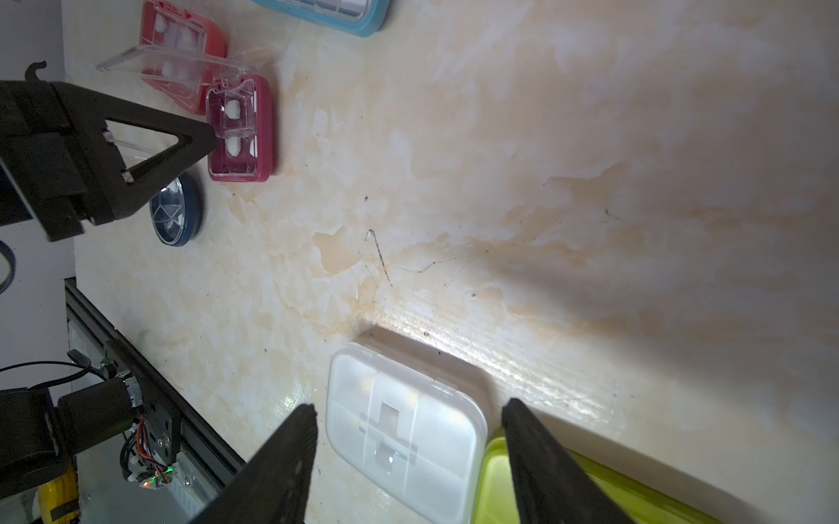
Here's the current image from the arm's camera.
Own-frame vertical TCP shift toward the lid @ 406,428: down
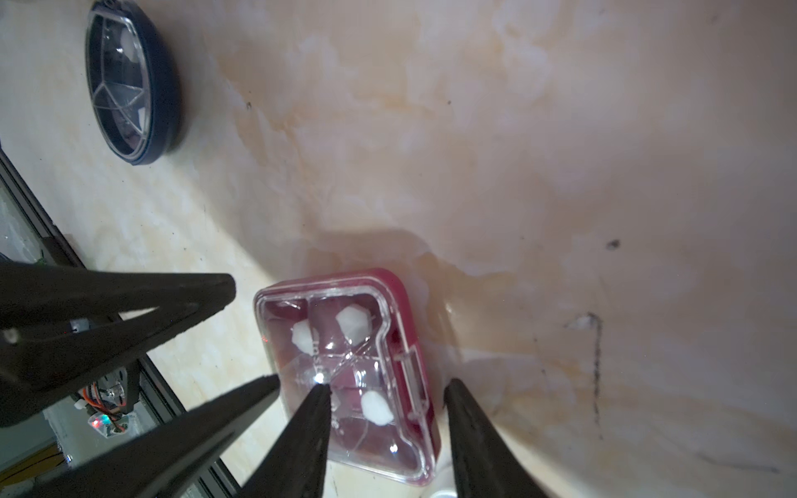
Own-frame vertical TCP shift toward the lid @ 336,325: up
